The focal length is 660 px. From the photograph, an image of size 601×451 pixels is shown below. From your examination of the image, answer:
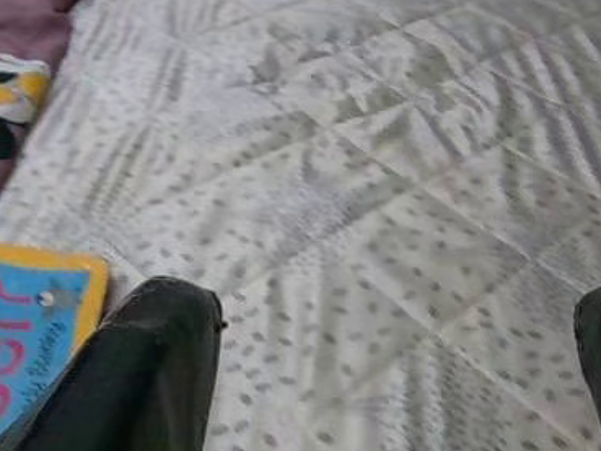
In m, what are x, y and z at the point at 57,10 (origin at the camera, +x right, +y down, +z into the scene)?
(-0.216, -0.191, 0.621)

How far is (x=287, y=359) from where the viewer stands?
14.17 inches

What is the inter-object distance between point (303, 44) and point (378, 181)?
0.213m

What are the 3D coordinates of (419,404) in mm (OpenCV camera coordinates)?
(62, 94, 339)

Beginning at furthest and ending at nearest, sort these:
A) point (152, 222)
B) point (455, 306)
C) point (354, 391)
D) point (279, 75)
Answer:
1. point (279, 75)
2. point (152, 222)
3. point (455, 306)
4. point (354, 391)

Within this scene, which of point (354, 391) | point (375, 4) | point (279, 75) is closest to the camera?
point (354, 391)

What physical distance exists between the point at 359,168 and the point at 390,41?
213mm

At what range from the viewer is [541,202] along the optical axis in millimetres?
470

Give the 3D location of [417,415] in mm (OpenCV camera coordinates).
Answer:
(61, 99, 334)

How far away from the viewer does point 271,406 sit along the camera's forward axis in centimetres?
33.8

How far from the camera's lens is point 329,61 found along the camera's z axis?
2.011 feet

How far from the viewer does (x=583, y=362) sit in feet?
0.332

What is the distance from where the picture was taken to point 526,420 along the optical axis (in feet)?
1.096

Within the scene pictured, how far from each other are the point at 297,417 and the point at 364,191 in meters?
0.190

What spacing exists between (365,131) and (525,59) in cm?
21.8

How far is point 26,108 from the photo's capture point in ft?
1.679

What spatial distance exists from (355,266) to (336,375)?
0.084m

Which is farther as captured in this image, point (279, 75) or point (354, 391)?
point (279, 75)

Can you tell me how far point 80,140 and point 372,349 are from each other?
27.5 centimetres

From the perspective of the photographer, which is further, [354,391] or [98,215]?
[98,215]

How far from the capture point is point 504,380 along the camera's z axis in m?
0.353

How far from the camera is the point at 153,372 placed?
0.073 metres

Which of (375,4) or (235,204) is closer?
(235,204)
